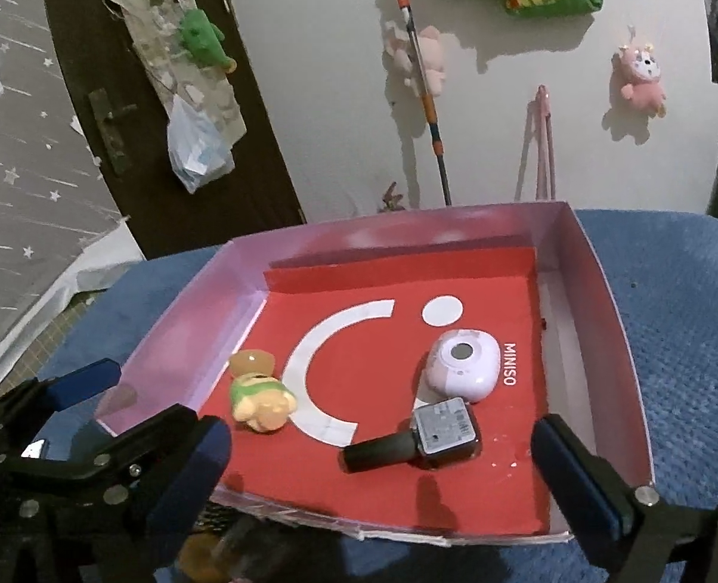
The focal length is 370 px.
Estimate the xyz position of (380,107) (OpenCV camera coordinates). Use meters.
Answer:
(0.071, -0.692, 1.249)

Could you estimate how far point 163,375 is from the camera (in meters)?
0.265

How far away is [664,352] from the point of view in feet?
0.614

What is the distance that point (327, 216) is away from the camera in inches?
65.21

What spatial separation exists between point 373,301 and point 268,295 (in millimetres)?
125

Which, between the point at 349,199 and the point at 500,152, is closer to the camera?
the point at 500,152

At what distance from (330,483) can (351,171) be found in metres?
1.418

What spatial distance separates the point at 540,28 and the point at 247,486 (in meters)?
1.353

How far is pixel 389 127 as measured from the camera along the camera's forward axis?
1294mm

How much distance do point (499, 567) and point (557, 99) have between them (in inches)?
52.06

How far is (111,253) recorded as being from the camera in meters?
0.752

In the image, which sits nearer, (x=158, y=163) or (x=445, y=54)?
(x=158, y=163)

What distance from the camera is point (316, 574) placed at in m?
0.151

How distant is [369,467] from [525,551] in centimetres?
9.9

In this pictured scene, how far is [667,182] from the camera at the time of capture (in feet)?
3.191

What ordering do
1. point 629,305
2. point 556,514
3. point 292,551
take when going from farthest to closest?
point 629,305
point 292,551
point 556,514

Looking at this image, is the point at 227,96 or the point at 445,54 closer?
the point at 445,54

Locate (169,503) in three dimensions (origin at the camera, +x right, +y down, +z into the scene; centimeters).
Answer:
(-4.5, 4.8, 6.6)

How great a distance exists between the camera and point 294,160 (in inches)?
59.79

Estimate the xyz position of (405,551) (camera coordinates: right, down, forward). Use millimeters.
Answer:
(22, 133, 151)

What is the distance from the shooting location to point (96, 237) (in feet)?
2.352

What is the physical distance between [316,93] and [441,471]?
1.427 metres

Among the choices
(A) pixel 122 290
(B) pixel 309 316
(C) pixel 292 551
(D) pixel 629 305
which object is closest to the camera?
(C) pixel 292 551
